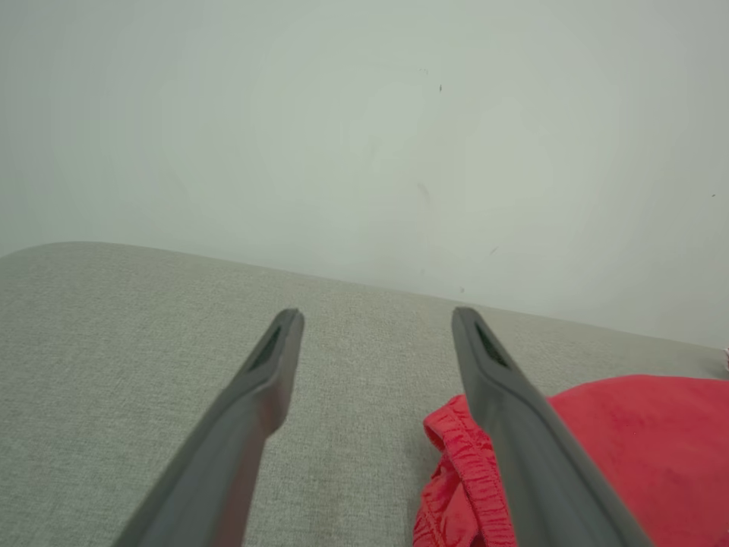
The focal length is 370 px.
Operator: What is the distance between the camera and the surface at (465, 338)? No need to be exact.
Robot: 9 centimetres
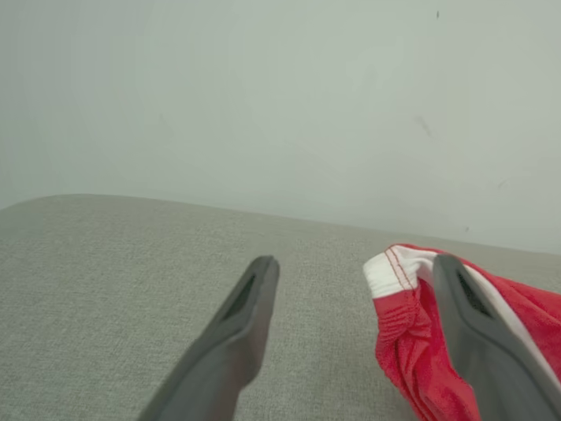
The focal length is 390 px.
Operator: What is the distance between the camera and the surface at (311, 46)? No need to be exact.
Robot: 53 centimetres
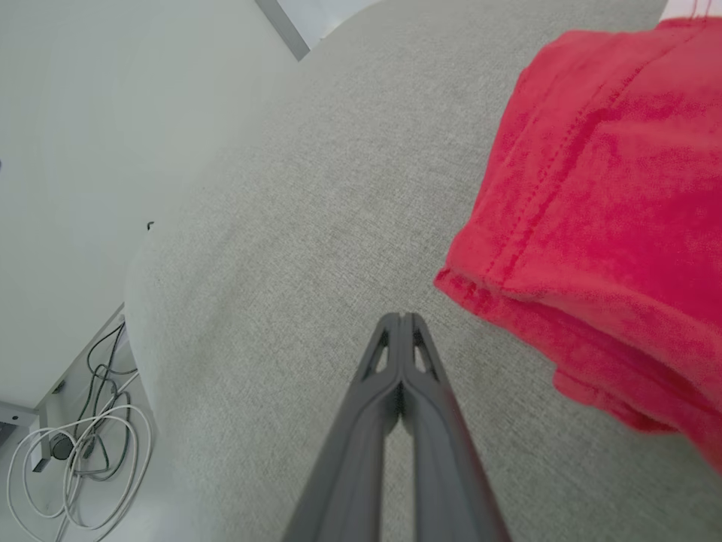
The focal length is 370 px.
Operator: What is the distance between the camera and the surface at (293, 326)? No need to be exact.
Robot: 20 centimetres
